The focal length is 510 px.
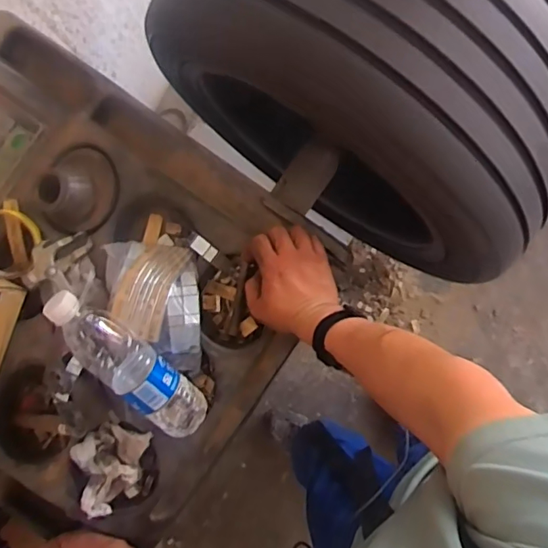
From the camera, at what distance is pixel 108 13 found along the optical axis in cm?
109.2

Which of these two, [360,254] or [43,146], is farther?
[360,254]

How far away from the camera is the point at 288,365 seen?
1.382 metres

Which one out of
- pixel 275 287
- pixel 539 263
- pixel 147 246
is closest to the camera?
pixel 275 287

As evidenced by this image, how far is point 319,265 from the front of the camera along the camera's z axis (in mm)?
605

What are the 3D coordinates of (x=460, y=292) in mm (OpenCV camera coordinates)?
(506, 49, 1378)

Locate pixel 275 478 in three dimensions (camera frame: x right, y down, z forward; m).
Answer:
(0.004, 0.552, 1.377)

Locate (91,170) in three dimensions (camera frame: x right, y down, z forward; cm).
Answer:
(-22.0, -12.5, 61.4)

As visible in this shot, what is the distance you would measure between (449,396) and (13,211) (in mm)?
537

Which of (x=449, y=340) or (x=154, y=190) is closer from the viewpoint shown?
(x=154, y=190)

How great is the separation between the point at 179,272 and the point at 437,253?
1.224 ft

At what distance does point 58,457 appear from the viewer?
0.604 meters

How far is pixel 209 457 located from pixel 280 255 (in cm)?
27.0

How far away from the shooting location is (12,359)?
59.7 centimetres

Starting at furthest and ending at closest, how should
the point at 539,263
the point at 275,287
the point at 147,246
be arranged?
the point at 539,263
the point at 147,246
the point at 275,287

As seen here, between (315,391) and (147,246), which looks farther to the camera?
(315,391)

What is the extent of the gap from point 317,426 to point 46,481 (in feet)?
1.630

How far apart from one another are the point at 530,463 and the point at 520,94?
404 mm

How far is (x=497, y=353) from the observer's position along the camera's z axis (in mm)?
1367

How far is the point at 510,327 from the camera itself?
1365mm

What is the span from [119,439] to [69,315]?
0.195 metres

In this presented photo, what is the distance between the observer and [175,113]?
4.738 ft

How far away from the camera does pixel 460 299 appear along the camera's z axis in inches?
54.19
